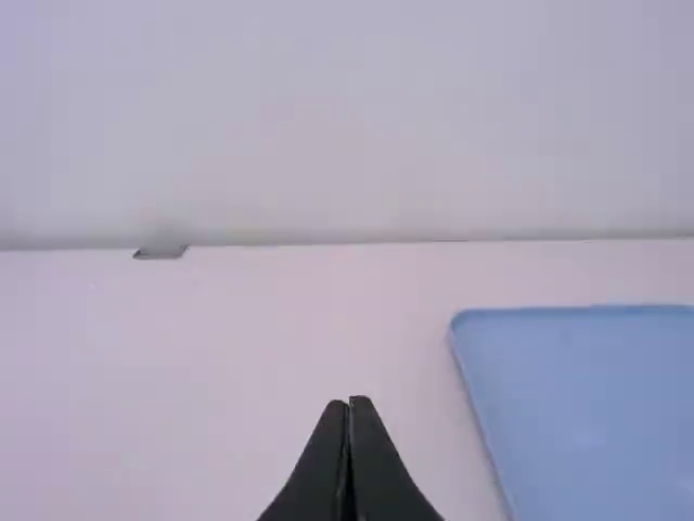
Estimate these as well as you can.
1. Is the surface at (446, 373) farther from the camera than the surface at (514, 94), or is it the other way around? Return JSON.
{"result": "surface at (514, 94)"}
2. Which of the surface at (25, 223) and the surface at (203, 83) is at the greater distance from the camera? Return JSON.
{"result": "surface at (25, 223)"}
3. From the camera, how far is the surface at (662, 310) (centimetres)? Return JSON.
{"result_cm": 44.0}
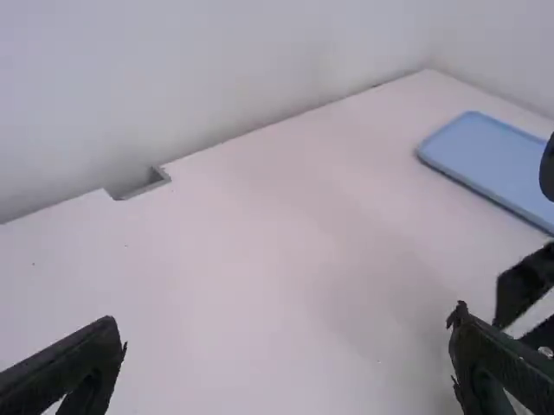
4. Is the surface at (454, 139) farther from the camera than the surface at (163, 310), or is it the other way around? Return JSON.
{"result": "surface at (454, 139)"}
5. Which of the surface at (221, 188) and the surface at (333, 290) is at the greater distance from the camera? Return JSON.
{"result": "surface at (221, 188)"}
6. From the camera, how far is the surface at (478, 223) (centimetres)? Return JSON.
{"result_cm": 42.5}
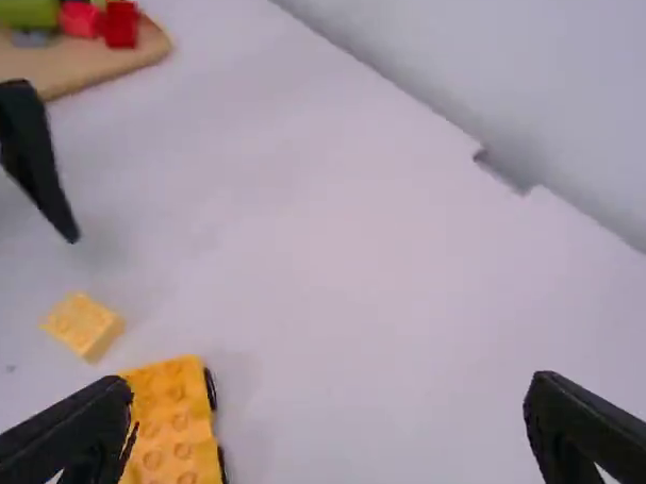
7. Is the surface at (317, 378) farther from the camera than the surface at (636, 134), or is it the other way around? Return JSON.
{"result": "surface at (636, 134)"}
8. Which of the surface at (201, 341) and the surface at (351, 194) is at the greater distance from the camera? Return JSON.
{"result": "surface at (351, 194)"}
9. From the camera, how far is the surface at (10, 365) (centimetres)? Return JSON.
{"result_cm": 26.9}
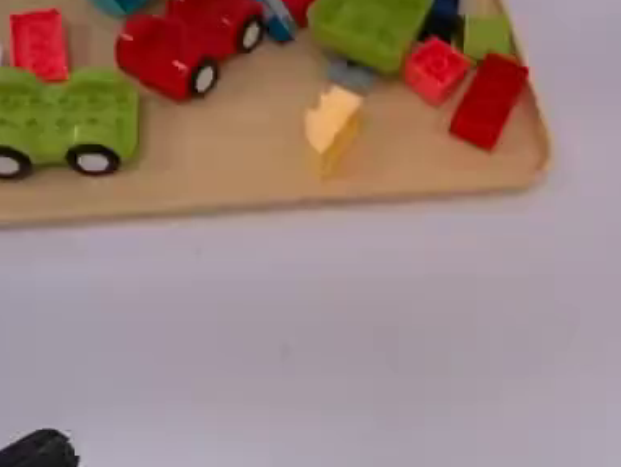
10. From the camera, how far is the surface at (149, 55) (centimetres)? Return JSON.
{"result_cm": 40.2}
